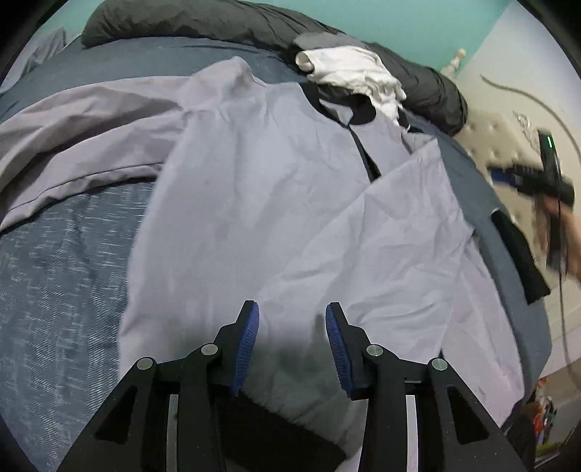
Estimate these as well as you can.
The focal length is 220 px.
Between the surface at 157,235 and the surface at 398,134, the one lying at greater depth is the surface at 398,134.
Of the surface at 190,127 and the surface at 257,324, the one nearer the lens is the surface at 257,324.
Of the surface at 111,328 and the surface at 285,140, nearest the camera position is the surface at 111,328.
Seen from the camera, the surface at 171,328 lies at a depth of four inches.
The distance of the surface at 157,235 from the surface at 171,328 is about two inches.
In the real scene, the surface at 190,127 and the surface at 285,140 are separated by four inches, point to point.
